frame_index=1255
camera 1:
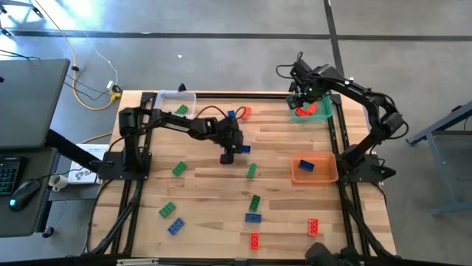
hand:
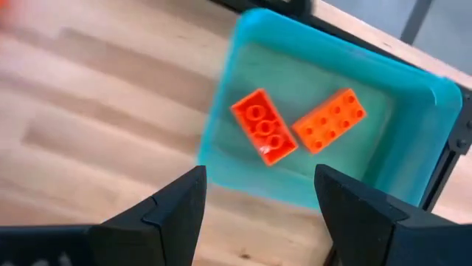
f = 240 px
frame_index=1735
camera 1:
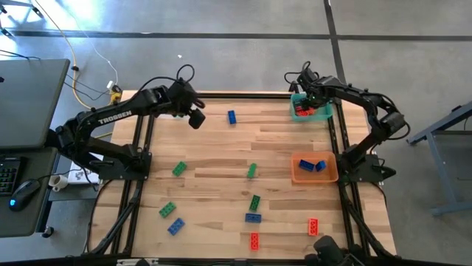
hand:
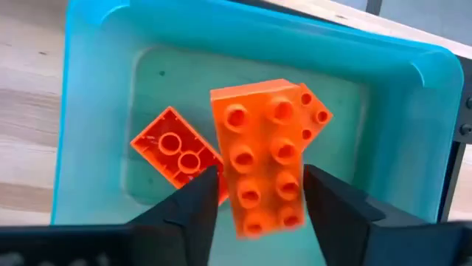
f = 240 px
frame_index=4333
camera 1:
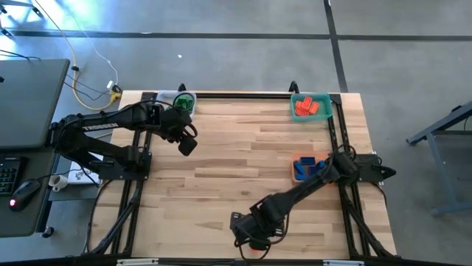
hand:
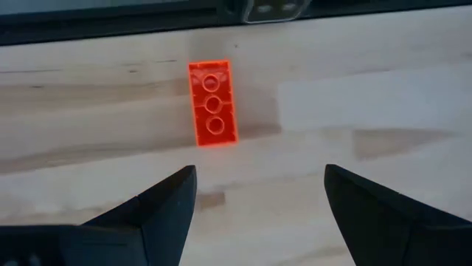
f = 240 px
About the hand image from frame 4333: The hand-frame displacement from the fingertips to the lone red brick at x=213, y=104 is 3.1cm left, 1.2cm up and 8.2cm forward.
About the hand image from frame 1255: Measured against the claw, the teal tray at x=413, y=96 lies right.
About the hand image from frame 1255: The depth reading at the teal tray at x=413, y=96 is 22.1cm.
